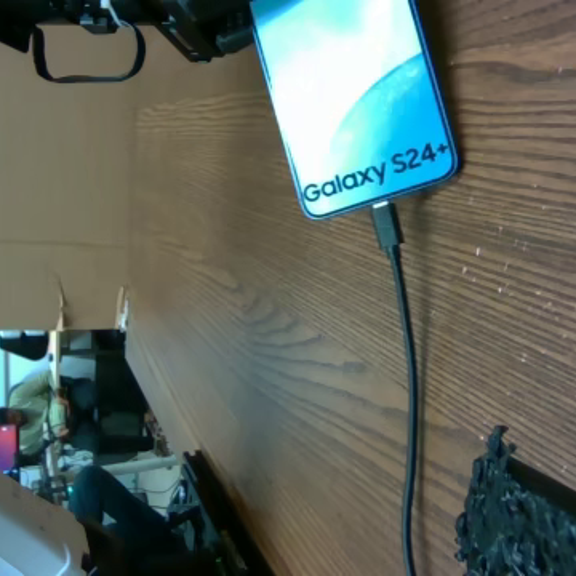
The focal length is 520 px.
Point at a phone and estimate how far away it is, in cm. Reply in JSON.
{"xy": [343, 48], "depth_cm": 25.2}
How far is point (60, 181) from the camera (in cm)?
83.0
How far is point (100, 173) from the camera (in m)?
0.850
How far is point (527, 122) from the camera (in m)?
0.203
